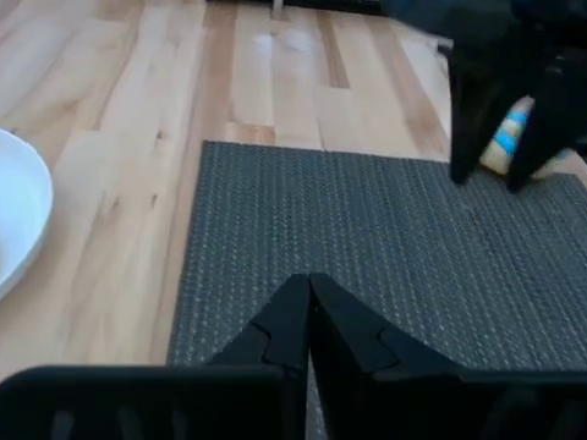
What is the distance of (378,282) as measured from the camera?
27.2 cm

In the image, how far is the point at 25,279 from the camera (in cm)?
23.2

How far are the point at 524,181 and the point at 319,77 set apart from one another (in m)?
0.264

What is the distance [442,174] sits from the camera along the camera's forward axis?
1.195 feet

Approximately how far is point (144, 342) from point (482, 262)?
0.790 feet

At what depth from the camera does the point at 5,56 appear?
38.5 centimetres

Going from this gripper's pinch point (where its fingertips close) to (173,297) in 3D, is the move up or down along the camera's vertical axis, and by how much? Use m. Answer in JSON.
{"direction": "down", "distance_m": 0.027}

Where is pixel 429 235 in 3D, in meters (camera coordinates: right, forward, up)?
(0.104, 0.309, -0.012)

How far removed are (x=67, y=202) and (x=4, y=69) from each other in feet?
0.672

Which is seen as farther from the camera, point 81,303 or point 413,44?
point 413,44

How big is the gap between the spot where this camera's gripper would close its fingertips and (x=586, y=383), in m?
0.077

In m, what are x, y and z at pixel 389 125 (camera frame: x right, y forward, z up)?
(0.096, 0.405, 0.095)

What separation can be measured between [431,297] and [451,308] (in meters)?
0.015

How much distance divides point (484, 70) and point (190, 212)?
20.3 cm

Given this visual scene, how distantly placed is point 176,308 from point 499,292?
0.220 meters

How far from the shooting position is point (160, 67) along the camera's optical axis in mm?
414

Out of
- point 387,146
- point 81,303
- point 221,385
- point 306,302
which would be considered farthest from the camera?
point 387,146

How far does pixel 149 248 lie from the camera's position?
261 mm

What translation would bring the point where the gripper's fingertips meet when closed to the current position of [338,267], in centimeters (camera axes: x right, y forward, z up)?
(2.6, 16.6, -1.2)

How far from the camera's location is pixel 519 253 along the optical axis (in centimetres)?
31.1

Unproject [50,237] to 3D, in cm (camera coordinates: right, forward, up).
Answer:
(-16.2, 25.4, -1.2)

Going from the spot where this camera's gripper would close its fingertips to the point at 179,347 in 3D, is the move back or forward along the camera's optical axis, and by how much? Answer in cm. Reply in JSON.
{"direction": "forward", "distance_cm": 11.0}

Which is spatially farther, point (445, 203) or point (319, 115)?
point (319, 115)

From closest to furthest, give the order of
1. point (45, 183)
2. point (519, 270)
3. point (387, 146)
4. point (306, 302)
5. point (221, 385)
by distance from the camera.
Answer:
point (221, 385) → point (306, 302) → point (45, 183) → point (519, 270) → point (387, 146)

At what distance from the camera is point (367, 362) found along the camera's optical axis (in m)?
0.061

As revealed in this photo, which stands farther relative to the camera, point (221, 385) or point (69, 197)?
point (69, 197)

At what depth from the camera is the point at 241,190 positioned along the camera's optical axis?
1.021 ft
